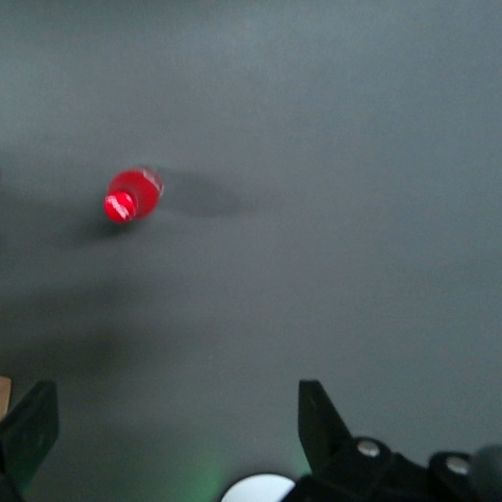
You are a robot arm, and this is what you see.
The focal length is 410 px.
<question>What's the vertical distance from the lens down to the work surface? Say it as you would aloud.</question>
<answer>fifty-three centimetres</answer>
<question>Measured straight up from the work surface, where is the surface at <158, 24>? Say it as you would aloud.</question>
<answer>zero centimetres</answer>
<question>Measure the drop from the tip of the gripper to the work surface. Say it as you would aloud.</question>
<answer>thirty-nine centimetres</answer>
